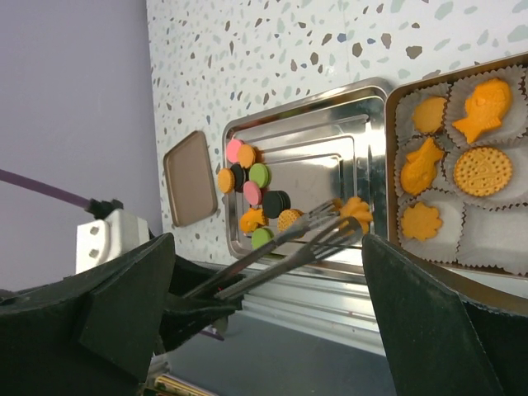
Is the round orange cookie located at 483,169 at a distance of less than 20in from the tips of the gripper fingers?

Yes

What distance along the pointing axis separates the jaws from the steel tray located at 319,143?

Still 11.3in.

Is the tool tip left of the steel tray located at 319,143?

Yes

